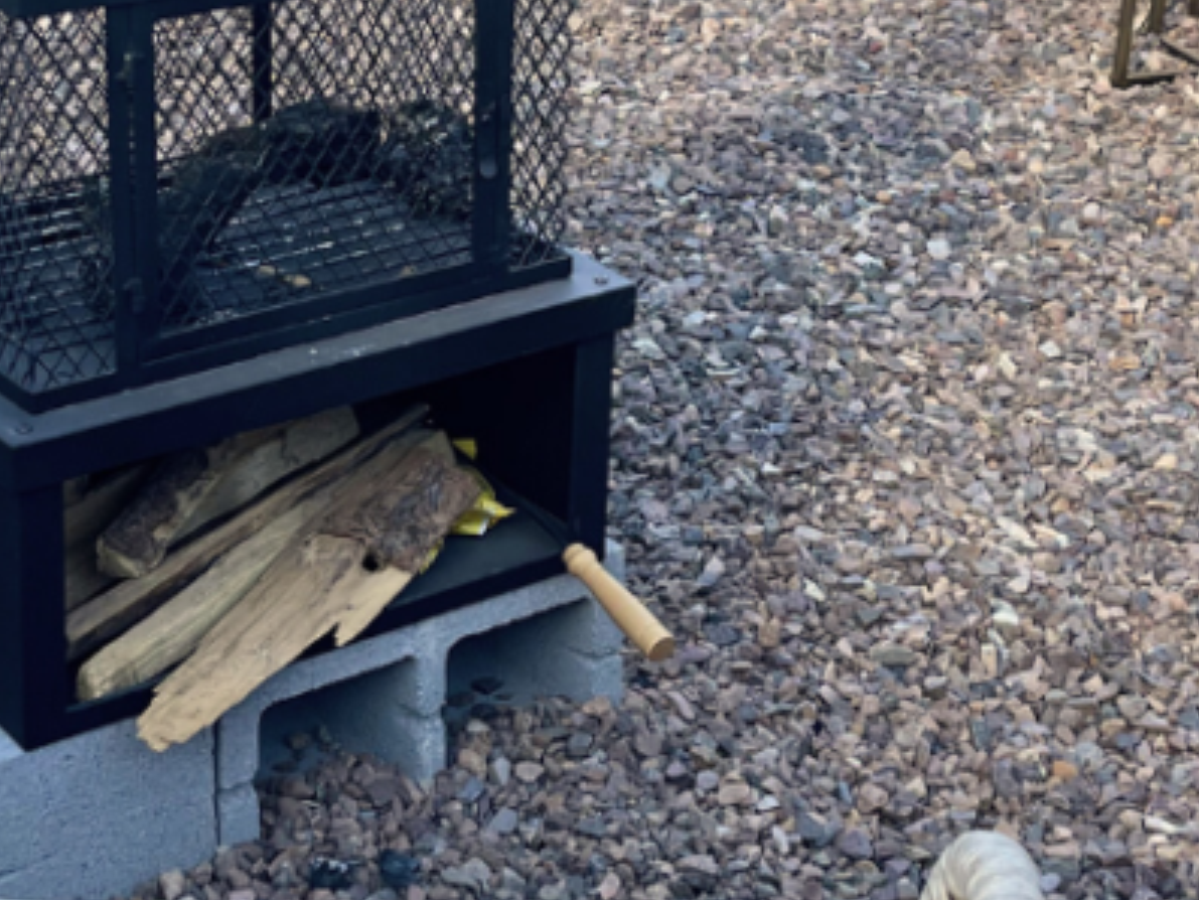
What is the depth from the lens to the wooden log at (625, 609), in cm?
242.6
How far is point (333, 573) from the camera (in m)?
2.355
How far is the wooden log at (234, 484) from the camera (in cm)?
239.6
